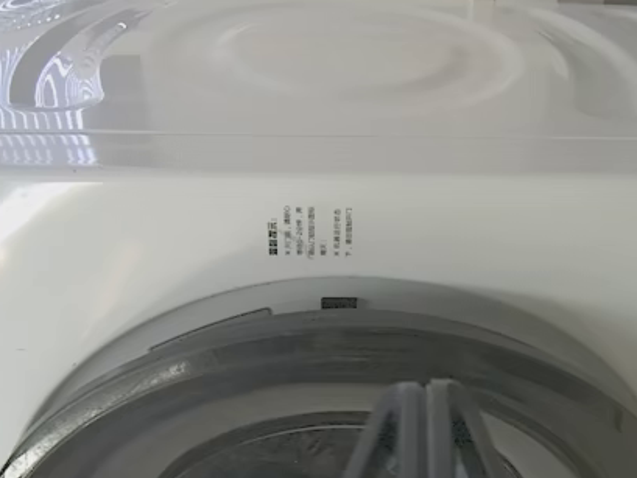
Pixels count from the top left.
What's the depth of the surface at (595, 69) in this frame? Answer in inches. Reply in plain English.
The estimated depth of the surface at (595, 69) from the camera is 18.2 inches.
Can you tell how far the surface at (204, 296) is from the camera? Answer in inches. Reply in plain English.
The z-distance from the camera to the surface at (204, 296) is 16.3 inches.
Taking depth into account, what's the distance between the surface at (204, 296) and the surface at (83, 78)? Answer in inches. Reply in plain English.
Going straight from the surface at (204, 296) to the surface at (83, 78) covers 5.8 inches.
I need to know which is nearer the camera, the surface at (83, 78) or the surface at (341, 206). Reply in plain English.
Depth-wise, of the surface at (83, 78) and the surface at (341, 206), the nearer is the surface at (341, 206).
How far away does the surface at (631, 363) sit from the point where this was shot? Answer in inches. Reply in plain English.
The distance from the camera to the surface at (631, 363) is 17.2 inches.
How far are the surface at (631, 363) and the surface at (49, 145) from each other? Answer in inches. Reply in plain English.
Going straight from the surface at (631, 363) to the surface at (49, 145) covers 13.5 inches.
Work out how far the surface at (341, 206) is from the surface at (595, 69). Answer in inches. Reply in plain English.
The estimated distance from the surface at (595, 69) to the surface at (341, 206) is 7.9 inches.
